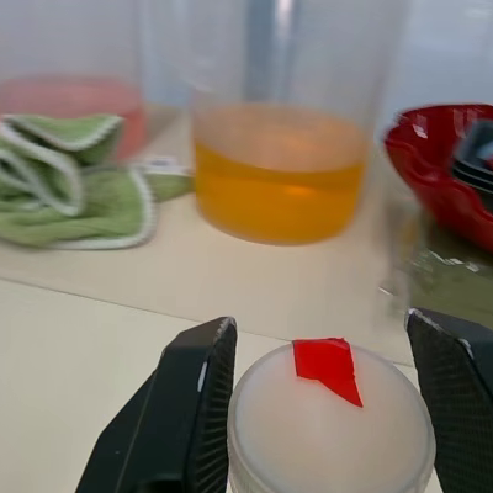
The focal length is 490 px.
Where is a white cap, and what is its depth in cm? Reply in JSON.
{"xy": [330, 448], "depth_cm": 7.5}
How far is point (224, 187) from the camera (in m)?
0.387
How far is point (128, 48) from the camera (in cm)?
47.3
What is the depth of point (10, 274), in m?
0.359
